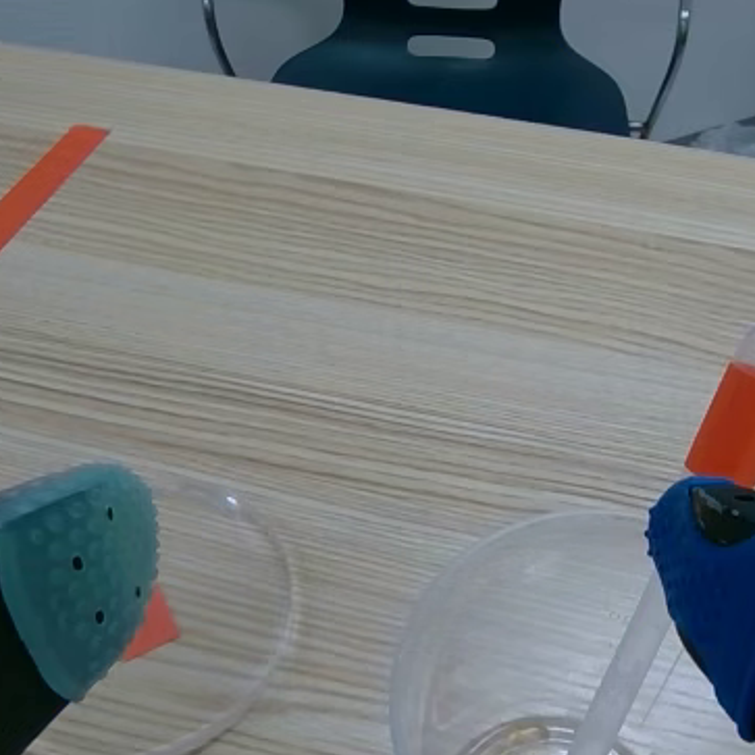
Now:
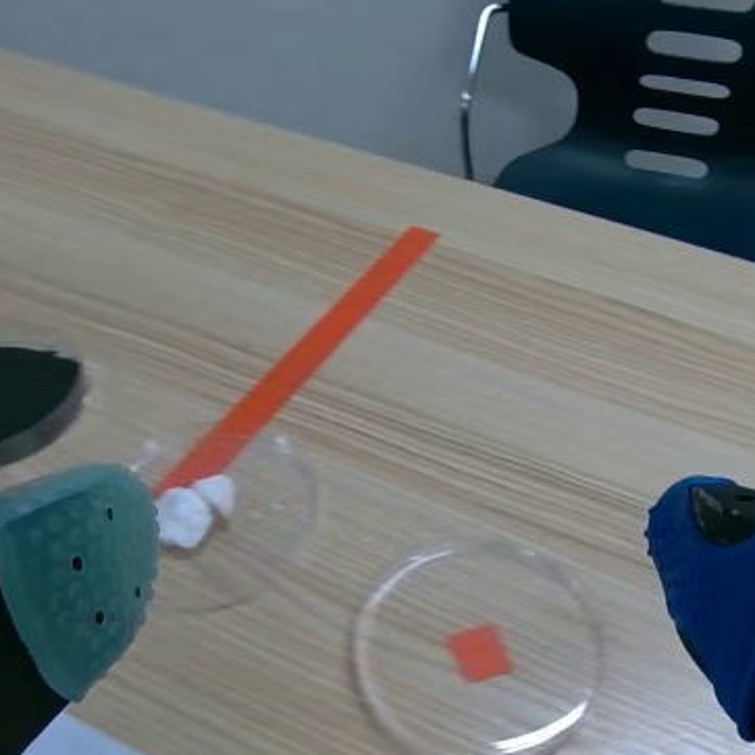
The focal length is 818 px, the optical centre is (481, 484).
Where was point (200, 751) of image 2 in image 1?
out of view
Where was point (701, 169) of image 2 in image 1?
[489, 48]
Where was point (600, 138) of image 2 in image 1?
[376, 27]
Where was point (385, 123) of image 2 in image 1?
[136, 39]
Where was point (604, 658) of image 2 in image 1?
[296, 600]
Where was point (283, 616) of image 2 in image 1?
out of view
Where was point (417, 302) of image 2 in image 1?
[75, 212]
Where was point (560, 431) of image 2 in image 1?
[248, 338]
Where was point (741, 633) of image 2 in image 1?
on the gripper
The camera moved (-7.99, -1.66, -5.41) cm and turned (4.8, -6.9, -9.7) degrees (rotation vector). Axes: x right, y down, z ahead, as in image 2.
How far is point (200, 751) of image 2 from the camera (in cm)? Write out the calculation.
Match in image 1: out of view, so can't triangulate
Depth by eye ≈ 27.8 cm
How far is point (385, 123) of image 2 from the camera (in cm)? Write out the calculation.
Match in image 1: (136, 39)
Lens distortion: too large to triangulate
Depth by eye ≈ 119.1 cm
